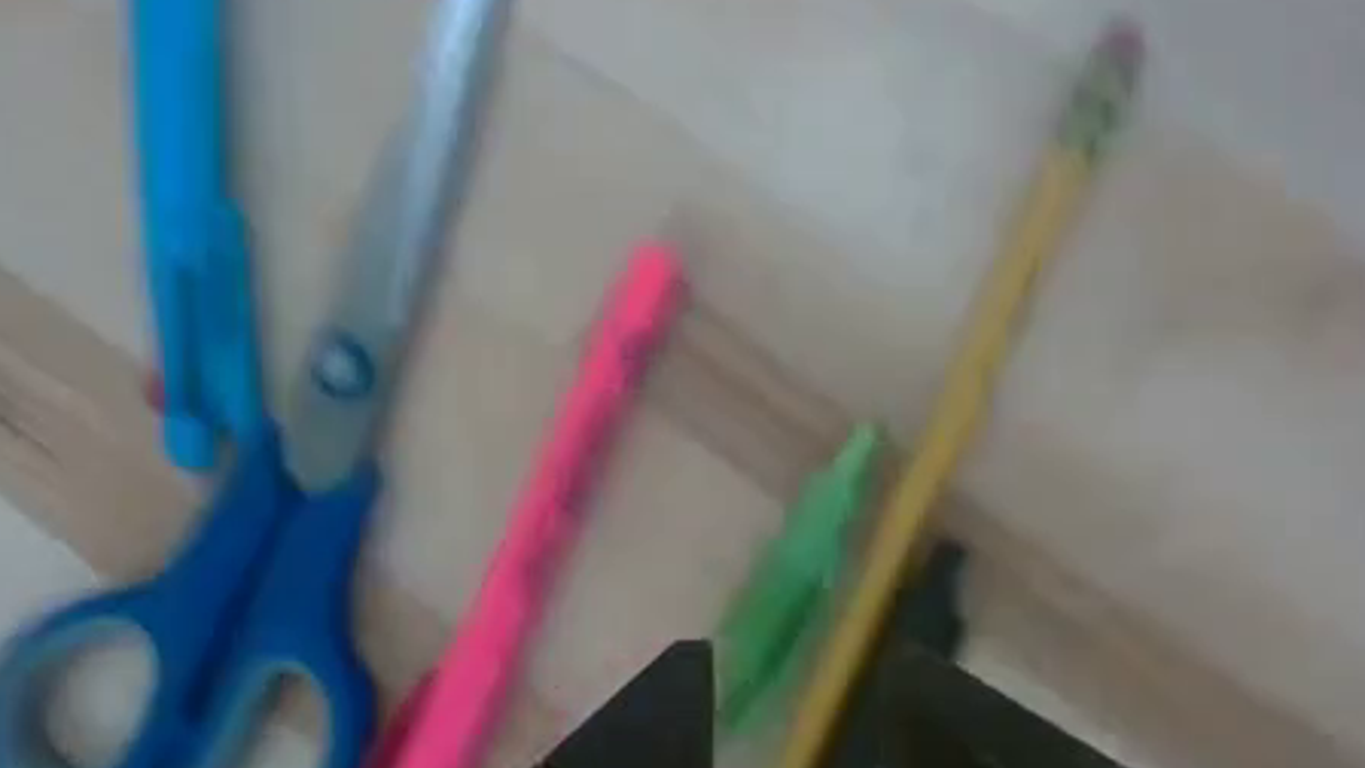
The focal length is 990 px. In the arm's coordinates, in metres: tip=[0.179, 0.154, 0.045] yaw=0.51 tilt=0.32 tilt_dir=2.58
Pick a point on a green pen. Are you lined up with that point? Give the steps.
Green pen: at (766, 635)
Going straight down, the gripper lands at: (823, 589)
Gap right in the image ≈ -0.009 m
Gap up in the image ≈ -0.009 m
Image right, in the arm's axes = (cos(yaw), sin(yaw)) = (cos(0.51), sin(0.51)) = (0.873, 0.488)
Image up, in the arm's axes = (-sin(yaw), cos(yaw)) = (-0.488, 0.873)
Move = gap right × image right + gap up × image up = -0.009 × (0.873, 0.488) + (-0.009) × (-0.488, 0.873) = (-0.003, -0.012) m
Target = tip + move = (0.179, 0.154) + (-0.003, -0.012) = (0.176, 0.142) m
Length of the move = √((-0.003)² + (-0.012)²) = 0.012 m
Lined up (within 0.02 m)? 0.012 < 0.02, so yes
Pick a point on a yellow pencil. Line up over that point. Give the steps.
Yellow pencil: at (1098, 108)
Going straight down, the gripper lands at: (823, 589)
Gap right in the image ≈ 0.044 m
Gap up in the image ≈ 0.080 m
Image right, in the arm's axes = (cos(yaw), sin(yaw)) = (cos(0.51), sin(0.51)) = (0.873, 0.488)
Image up, in the arm's axes = (-sin(yaw), cos(yaw)) = (-0.488, 0.873)
Move = gap right × image right + gap up × image up = 0.044 × (0.873, 0.488) + 0.080 × (-0.488, 0.873) = (-0.001, 0.091) m
Target = tip + move = (0.179, 0.154) + (-0.001, 0.091) = (0.178, 0.245) m
Length of the move = √((-0.001)² + 0.091²) = 0.091 m
Lined up before the move (within 0.02 m)? 0.091 ≥ 0.02, so no
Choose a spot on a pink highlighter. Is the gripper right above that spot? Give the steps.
Pink highlighter: at (440, 729)
Going straight down, the gripper lands at: (823, 589)
Gap right in the image ≈ -0.067 m
Gap up in the image ≈ -0.026 m
Image right, in the arm's axes = (cos(yaw), sin(yaw)) = (cos(0.51), sin(0.51)) = (0.873, 0.488)
Image up, in the arm's axes = (-sin(yaw), cos(yaw)) = (-0.488, 0.873)
Move = gap right × image right + gap up × image up = -0.067 × (0.873, 0.488) + (-0.026) × (-0.488, 0.873) = (-0.046, -0.055) m
Target = tip + move = (0.179, 0.154) + (-0.046, -0.055) = (0.133, 0.099) m
Length of the move = √((-0.046)² + (-0.055)²) = 0.072 m
Lined up (within 0.02 m)? 0.072 ≥ 0.02, so no
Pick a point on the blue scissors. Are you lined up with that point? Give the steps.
Blue scissors: at (236, 614)
Going straight down, the gripper lands at: (823, 589)
Gap right in the image ≈ -0.108 m
Gap up in the image ≈ -0.007 m
Image right, in the arm's axes = (cos(yaw), sin(yaw)) = (cos(0.51), sin(0.51)) = (0.873, 0.488)
Image up, in the arm's axes = (-sin(yaw), cos(yaw)) = (-0.488, 0.873)
Move = gap right × image right + gap up × image up = -0.108 × (0.873, 0.488) + (-0.007) × (-0.488, 0.873) = (-0.091, -0.059) m
Target = tip + move = (0.179, 0.154) + (-0.091, -0.059) = (0.088, 0.095) m
Length of the move = √((-0.091)² + (-0.059)²) = 0.108 m
Lined up (within 0.02 m)? 0.108 ≥ 0.02, so no
